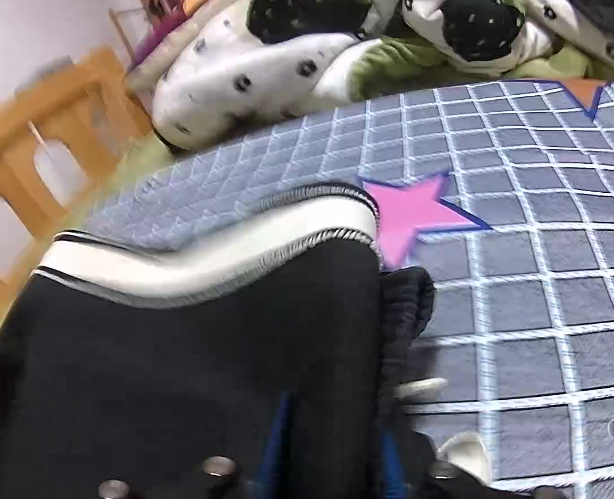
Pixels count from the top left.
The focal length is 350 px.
Seen from the camera, the surface at <357, 346> lies at a depth of 0.141m.
Comparing how far the surface at <420, 415> and the surface at <383, 17> are from the camera, the nearer is the surface at <420, 415>.
distance from the surface at <383, 17> to the surface at <309, 123> is roughly 0.214m
The z-distance from the camera to the surface at <82, 159> is 0.807m.
